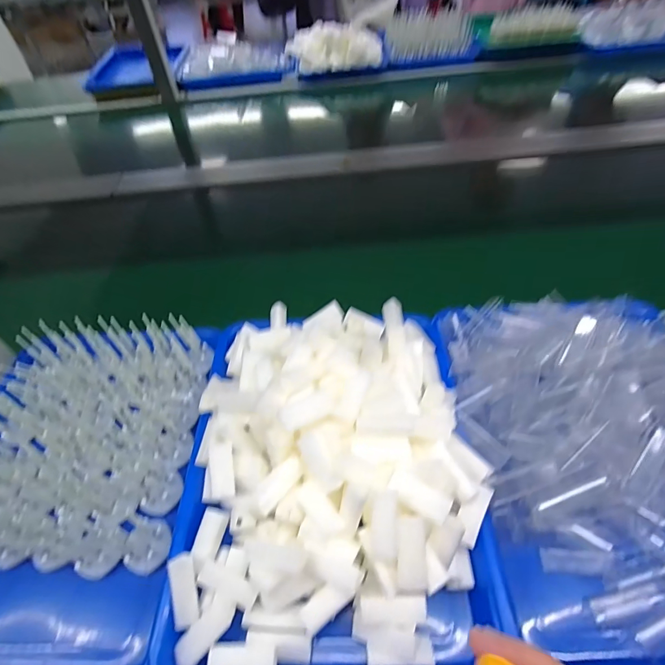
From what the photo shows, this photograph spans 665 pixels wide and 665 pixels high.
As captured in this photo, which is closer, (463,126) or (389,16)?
(389,16)

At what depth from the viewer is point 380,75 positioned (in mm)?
1131

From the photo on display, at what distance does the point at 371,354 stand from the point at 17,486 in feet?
1.184

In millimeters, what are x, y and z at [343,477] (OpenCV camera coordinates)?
(8, 107, 301)

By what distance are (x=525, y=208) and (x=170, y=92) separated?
1.514 meters

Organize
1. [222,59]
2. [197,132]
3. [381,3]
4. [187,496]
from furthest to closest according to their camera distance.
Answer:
[381,3], [197,132], [222,59], [187,496]

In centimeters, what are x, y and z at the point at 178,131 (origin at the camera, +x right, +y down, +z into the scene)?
(-44.9, -58.4, 119.6)

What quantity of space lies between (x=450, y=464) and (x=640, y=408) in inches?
7.17

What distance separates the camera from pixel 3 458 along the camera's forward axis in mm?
386

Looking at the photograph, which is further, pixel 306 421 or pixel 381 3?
pixel 381 3

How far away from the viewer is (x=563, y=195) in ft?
6.094

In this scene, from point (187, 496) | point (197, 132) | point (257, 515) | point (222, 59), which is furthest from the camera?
point (197, 132)

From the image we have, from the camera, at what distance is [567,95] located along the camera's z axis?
1.705 metres

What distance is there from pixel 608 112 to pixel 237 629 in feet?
7.375

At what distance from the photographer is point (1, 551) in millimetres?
337

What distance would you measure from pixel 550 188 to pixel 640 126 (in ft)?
1.375

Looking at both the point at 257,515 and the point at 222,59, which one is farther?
the point at 222,59

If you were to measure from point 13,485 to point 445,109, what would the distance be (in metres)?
1.841

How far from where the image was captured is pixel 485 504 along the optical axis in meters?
0.311

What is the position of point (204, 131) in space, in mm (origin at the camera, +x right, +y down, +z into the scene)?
(-414, -648, 1331)

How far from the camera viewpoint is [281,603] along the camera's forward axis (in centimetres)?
29.4

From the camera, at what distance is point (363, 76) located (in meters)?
1.121

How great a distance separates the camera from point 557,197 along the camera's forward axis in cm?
186.6
